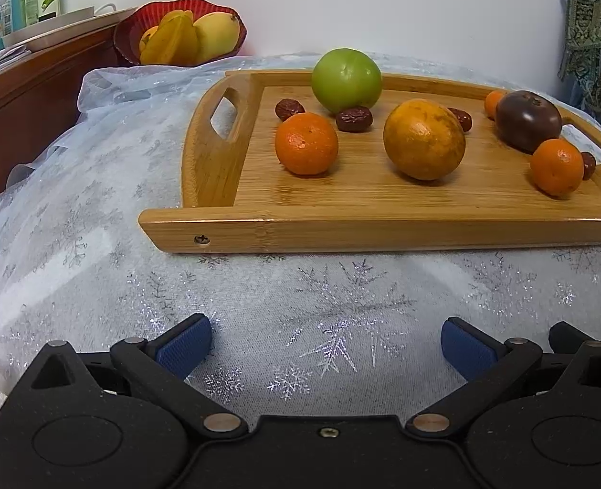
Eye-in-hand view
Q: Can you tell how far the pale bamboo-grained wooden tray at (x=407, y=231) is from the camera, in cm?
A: 17.4
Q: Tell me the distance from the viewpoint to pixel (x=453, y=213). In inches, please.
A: 6.7
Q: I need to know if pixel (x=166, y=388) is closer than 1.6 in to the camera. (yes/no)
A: no
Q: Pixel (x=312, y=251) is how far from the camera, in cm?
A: 18.4
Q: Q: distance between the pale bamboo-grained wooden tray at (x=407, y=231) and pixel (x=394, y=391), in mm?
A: 79
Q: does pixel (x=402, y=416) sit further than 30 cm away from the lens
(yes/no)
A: no
